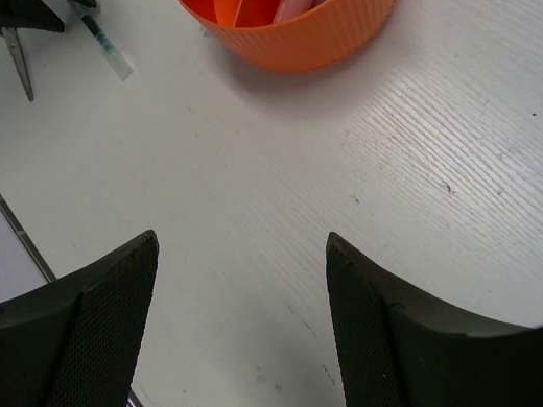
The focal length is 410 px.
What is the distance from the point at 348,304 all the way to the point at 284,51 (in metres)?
0.187

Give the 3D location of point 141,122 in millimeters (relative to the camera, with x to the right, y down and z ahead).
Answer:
(-119, -74, 367)

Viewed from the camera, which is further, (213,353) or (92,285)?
(213,353)

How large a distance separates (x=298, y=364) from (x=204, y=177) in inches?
6.44

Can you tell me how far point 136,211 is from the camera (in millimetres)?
362

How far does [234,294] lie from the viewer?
1.060 ft

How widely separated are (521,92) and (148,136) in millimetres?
290

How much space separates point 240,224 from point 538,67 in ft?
0.759

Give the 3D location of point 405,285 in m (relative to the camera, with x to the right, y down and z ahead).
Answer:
(0.032, 0.019, 0.098)

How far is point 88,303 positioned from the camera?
0.289 feet

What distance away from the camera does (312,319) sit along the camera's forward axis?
30.1 cm

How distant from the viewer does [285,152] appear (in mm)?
318

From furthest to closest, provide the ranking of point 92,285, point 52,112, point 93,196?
point 52,112
point 93,196
point 92,285

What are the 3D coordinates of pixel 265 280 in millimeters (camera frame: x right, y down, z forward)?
(-5, 59, 315)

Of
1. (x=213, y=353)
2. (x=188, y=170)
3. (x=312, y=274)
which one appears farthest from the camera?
(x=188, y=170)

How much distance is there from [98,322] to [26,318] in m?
0.025

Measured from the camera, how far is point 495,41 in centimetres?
27.4

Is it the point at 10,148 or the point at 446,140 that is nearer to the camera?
the point at 446,140

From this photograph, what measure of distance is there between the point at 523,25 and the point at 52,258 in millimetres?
433

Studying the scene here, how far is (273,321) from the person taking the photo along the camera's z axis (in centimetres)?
31.1

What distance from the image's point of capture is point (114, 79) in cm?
38.2

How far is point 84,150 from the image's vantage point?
1.272 feet

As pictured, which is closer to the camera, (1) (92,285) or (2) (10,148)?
(1) (92,285)
